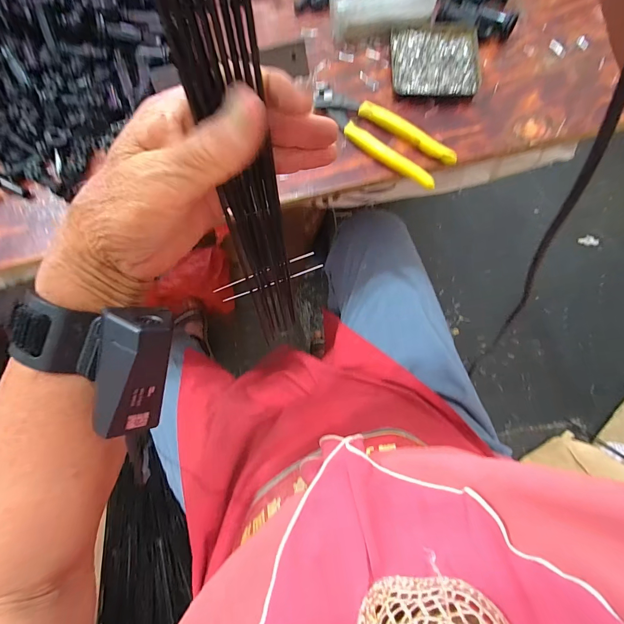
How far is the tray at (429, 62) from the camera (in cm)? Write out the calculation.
Opposite edges: (390, 62), (479, 62)
Physical span parallel to the image plane ≈ 10.2 cm
Apparent span = 479 - 390 = 89 px
Focal length ≈ 330 px
Distance = focal length × physical span / apparent span = 330 × 10.2 / 89 = 37.8 cm
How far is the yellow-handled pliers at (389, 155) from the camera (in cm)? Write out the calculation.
Opposite edges: (323, 86), (449, 165)
Physical span parallel to the image plane ≈ 16.0 cm
Apparent span = √((449 - 323)² + (165 - 86)²) = 149 px
Distance = focal length × physical span / apparent span = 330 × 16.0 / 149 = 35.4 cm
